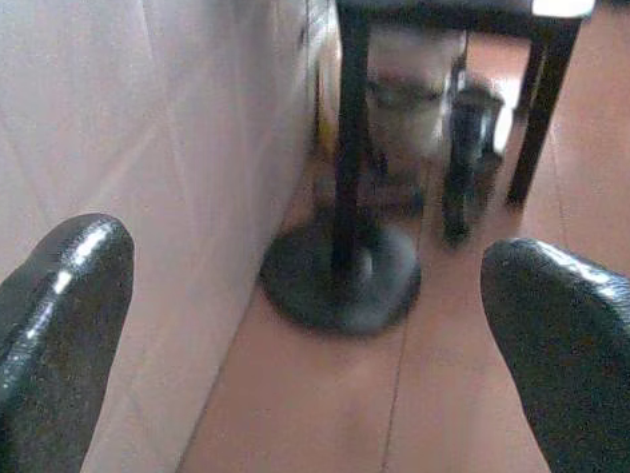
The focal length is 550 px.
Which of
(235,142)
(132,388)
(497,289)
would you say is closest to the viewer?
(497,289)

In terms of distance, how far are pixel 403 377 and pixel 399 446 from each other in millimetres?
107

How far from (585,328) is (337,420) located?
81.2 cm

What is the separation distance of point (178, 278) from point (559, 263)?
589mm

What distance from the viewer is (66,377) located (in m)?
0.069

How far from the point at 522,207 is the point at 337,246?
1.452 feet

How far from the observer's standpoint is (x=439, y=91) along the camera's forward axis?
1.108m

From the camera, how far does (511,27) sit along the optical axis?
88.1cm

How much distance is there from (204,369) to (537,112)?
0.716 metres

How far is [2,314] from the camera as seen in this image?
0.065 meters

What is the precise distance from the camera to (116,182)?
1.537 ft

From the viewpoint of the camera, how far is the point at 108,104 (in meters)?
0.433

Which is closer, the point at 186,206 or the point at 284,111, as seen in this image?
the point at 186,206

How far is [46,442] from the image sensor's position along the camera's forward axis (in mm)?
64

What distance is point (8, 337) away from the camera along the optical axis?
62 mm

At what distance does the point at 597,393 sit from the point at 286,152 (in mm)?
950

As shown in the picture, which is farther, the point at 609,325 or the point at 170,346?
the point at 170,346

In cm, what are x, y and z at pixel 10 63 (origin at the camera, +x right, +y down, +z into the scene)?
(-19.1, -10.8, 32.3)

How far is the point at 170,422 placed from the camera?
72.9 cm

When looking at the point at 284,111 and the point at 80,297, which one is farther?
the point at 284,111

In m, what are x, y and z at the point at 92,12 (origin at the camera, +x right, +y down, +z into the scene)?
(-0.167, -0.168, 0.392)

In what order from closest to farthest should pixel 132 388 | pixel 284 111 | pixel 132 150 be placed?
pixel 132 150 → pixel 132 388 → pixel 284 111

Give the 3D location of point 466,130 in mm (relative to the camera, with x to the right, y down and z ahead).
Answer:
(288, -204, 1060)
